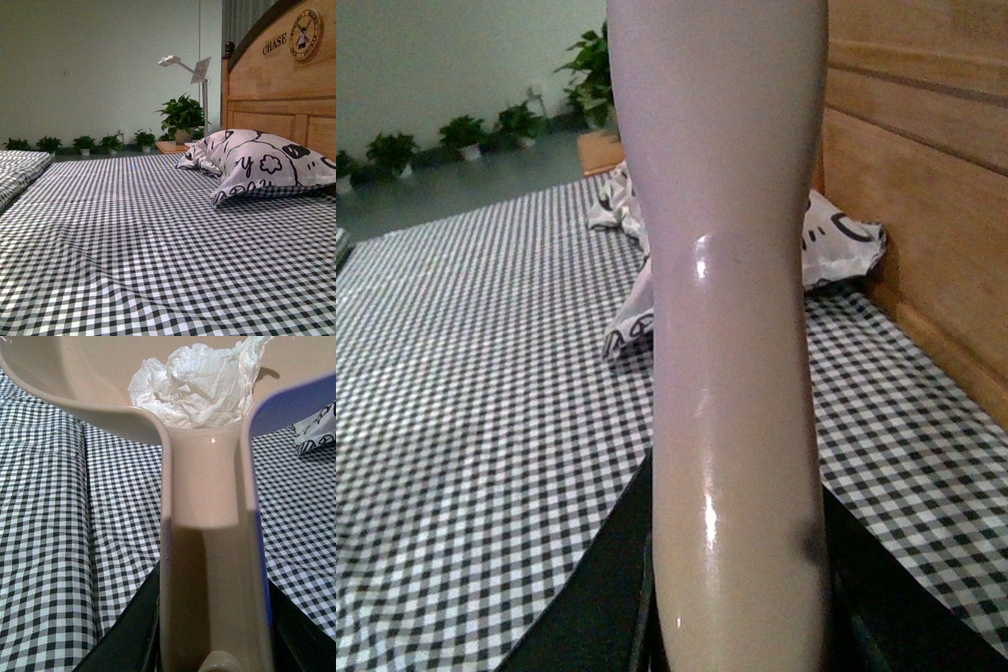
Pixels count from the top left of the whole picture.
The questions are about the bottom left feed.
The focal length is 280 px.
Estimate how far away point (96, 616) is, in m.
0.46
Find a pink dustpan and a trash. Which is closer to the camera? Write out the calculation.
Pink dustpan: at (211, 539), depth ≈ 9.4 cm
Trash: at (194, 388), depth ≈ 14.1 cm
Compare the depths: 9.4 < 14.1
Closer: pink dustpan
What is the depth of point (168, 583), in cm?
7.6
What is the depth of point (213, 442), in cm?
10.9
